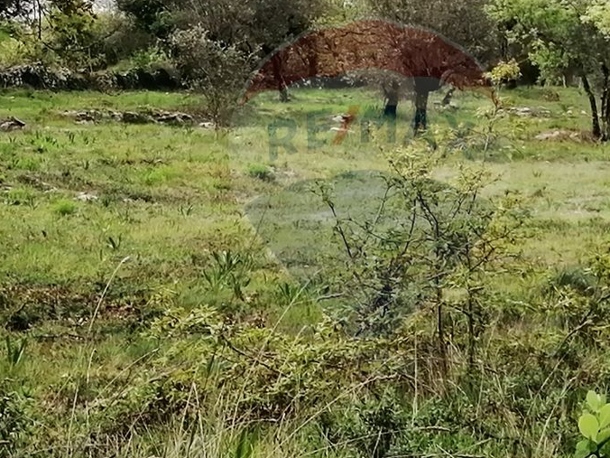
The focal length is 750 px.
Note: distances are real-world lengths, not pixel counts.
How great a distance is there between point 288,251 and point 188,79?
2247 cm

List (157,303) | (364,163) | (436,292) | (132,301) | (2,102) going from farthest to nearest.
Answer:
(2,102), (364,163), (132,301), (157,303), (436,292)

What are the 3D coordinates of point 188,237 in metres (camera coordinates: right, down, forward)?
(-1.46, 0.10, 9.68)

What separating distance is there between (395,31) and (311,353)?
20.8 m

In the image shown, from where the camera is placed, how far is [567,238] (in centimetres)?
963

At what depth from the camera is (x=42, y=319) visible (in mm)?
6050

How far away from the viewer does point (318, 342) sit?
4.15 m

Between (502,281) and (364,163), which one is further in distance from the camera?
(364,163)

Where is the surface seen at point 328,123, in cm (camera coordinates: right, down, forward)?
(64, -292, 2068)

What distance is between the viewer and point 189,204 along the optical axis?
485 inches

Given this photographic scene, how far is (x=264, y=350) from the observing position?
3735mm

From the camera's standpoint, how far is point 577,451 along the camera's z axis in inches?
52.5

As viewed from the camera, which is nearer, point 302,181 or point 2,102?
point 302,181

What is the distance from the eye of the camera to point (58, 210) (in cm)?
1062

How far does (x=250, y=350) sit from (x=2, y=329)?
268cm

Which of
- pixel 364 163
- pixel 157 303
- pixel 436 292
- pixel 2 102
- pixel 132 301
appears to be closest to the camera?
pixel 436 292

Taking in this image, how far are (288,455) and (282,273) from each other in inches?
201

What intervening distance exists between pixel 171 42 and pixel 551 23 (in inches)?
573

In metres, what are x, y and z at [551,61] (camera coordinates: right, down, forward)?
(9.27, -6.27, 27.38)

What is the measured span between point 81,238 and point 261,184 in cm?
578

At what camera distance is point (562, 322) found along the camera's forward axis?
17.2 ft

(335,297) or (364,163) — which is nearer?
(335,297)

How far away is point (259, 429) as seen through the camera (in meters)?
3.24
